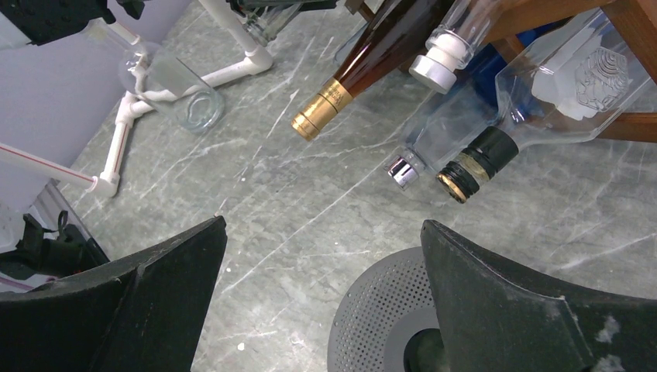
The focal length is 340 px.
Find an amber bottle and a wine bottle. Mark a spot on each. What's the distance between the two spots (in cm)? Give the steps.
Amber bottle: at (402, 25), depth ~ 30.8 cm
Wine bottle: at (573, 80), depth ~ 21.2 cm
Gap in the image plane ~ 12.1 cm
Depth gap = 30.8 - 21.2 = 9.6 cm
Distance = sqrt(gap in the image plane**2 + depth gap**2) = sqrt(12.1**2 + 9.6**2) = 15.4 cm
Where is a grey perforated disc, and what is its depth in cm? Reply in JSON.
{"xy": [386, 310], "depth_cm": 31.1}
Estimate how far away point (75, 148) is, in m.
0.807
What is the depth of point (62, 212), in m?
0.691
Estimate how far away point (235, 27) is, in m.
0.529
